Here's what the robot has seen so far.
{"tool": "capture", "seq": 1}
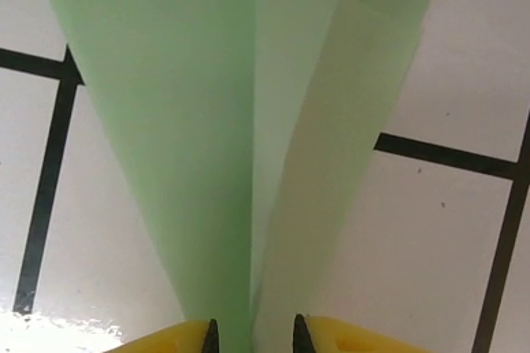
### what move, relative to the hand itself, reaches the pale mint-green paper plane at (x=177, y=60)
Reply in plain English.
Estimate: 1.6 centimetres to the left, 3.8 centimetres up and 4.1 centimetres forward.

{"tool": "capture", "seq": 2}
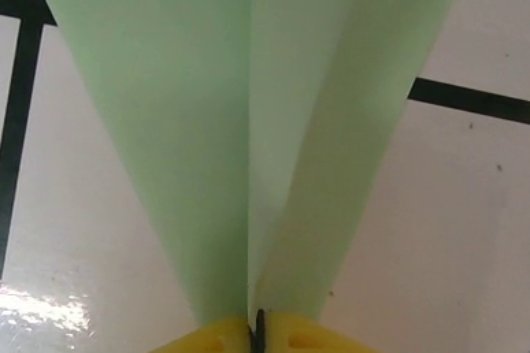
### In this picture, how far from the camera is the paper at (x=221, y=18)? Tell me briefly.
That's 9.0 centimetres.

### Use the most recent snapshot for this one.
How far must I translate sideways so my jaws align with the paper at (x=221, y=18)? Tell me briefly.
Maybe 0.6 centimetres to the left.

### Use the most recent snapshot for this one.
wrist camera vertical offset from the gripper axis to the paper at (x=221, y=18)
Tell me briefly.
Shift 5.1 centimetres up to line up.

